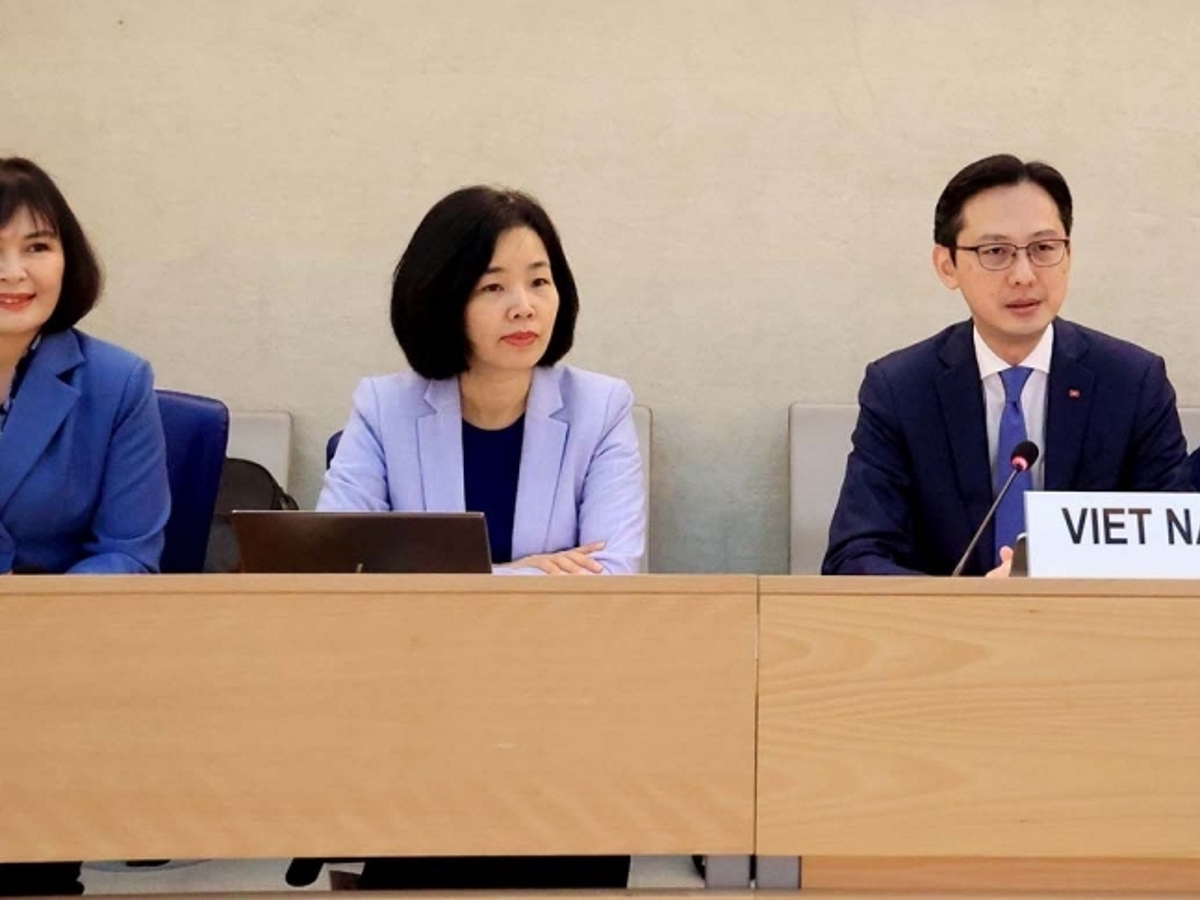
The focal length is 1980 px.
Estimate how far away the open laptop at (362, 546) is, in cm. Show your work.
Opposite edges: (236, 541), (487, 541)
Actual span ≈ 29.3 cm
Span in the image = 487 - 236 = 251 px
Depth = focal length · actual span / span in the image = 1980 · 29.3 / 251 = 231.1 cm
